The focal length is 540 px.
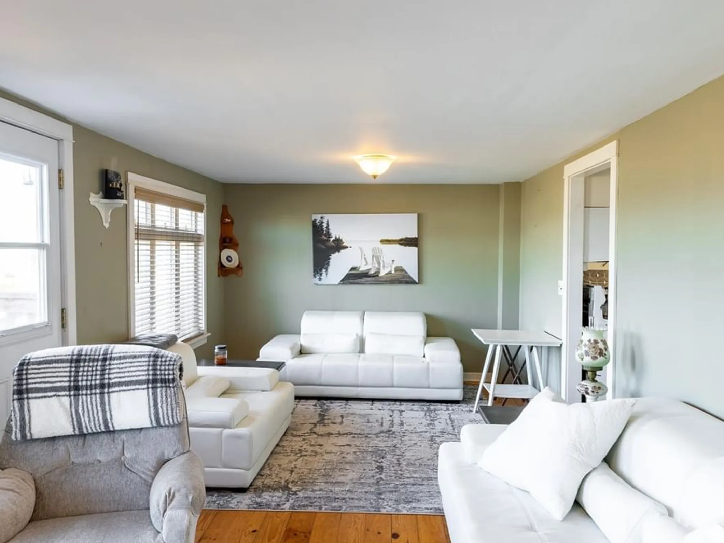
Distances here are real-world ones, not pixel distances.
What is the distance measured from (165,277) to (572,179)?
352cm

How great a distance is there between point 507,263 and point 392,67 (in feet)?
13.5

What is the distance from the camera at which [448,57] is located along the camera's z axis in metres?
2.19

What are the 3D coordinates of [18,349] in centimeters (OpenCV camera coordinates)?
(-179, 41, 283)

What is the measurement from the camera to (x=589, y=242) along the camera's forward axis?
4.68 m

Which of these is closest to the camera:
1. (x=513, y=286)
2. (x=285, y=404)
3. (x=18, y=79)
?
(x=18, y=79)

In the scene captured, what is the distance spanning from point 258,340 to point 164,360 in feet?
13.6

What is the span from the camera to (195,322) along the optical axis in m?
5.50

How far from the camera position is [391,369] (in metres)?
5.33

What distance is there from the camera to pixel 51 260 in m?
3.11

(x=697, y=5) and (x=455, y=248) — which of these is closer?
(x=697, y=5)

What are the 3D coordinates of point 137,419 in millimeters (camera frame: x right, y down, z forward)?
(-938, 621, 2257)

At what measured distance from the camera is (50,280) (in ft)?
10.2

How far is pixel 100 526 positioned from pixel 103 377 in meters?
0.58

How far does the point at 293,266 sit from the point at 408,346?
5.53 feet

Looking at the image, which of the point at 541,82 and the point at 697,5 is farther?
the point at 541,82

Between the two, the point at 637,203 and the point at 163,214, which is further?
the point at 163,214

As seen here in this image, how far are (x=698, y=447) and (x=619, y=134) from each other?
2.13 meters

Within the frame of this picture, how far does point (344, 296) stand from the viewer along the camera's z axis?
20.9 ft

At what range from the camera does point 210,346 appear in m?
5.84

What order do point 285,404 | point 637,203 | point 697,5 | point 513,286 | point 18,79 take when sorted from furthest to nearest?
point 513,286 > point 285,404 > point 637,203 > point 18,79 > point 697,5

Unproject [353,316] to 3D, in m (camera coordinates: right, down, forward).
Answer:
(-0.10, 0.51, 6.04)

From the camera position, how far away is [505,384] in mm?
5436
